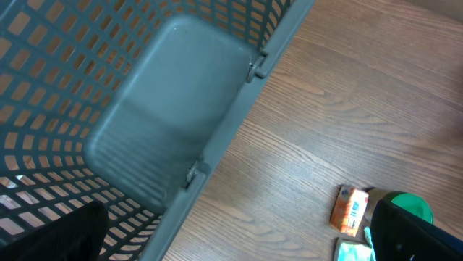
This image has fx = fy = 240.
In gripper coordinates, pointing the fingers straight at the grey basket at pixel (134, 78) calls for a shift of 19.5 centimetres to the left and 3.9 centimetres down.
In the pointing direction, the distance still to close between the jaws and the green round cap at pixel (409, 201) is 19.7 centimetres.
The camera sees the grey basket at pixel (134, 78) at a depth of 46.5 centimetres.
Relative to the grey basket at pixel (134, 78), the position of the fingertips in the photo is lower.
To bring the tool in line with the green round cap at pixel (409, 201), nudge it right.
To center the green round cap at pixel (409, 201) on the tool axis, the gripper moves 26.5 centimetres to the right and 17.6 centimetres down.
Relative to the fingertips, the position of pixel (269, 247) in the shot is lower.
